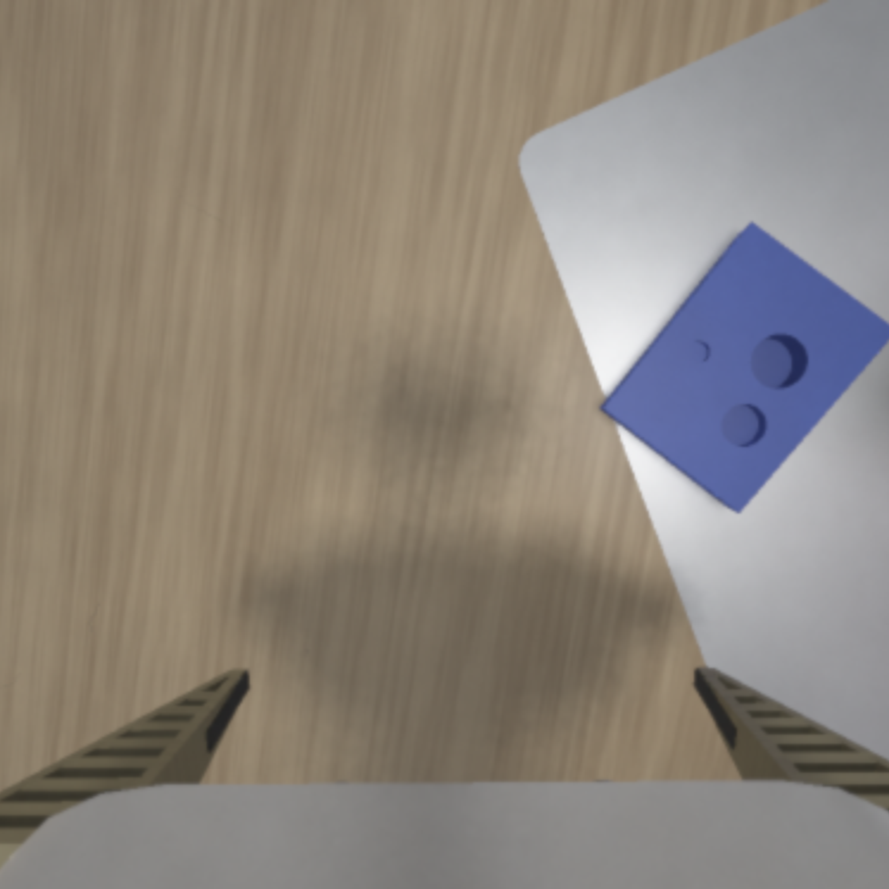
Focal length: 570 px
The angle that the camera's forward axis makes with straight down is 10°.
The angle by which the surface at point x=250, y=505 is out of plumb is 90°.
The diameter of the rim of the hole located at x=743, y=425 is 0.017 m.
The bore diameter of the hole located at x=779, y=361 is 0.021 m.
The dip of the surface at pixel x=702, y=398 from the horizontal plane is 0°.
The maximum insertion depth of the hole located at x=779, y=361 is 0.014 m.
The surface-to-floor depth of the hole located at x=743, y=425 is 0.009 m.
